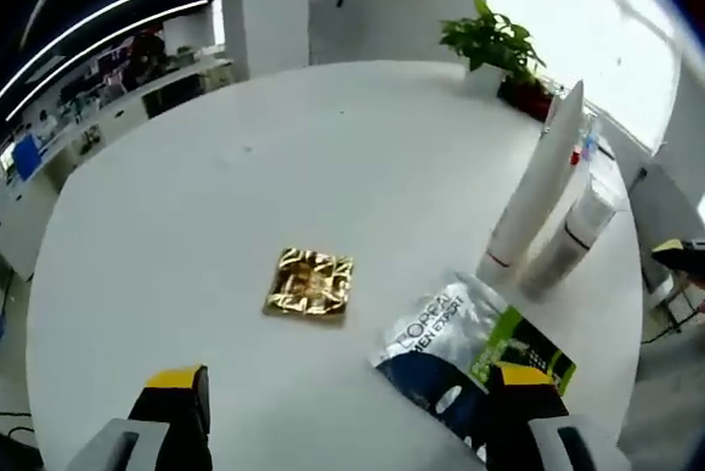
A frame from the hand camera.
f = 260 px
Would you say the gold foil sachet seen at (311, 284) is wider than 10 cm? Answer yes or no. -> no
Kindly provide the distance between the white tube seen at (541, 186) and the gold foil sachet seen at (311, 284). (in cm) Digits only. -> 18.0
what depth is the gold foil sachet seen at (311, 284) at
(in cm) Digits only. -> 20.3
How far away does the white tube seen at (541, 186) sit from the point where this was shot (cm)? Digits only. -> 11.6
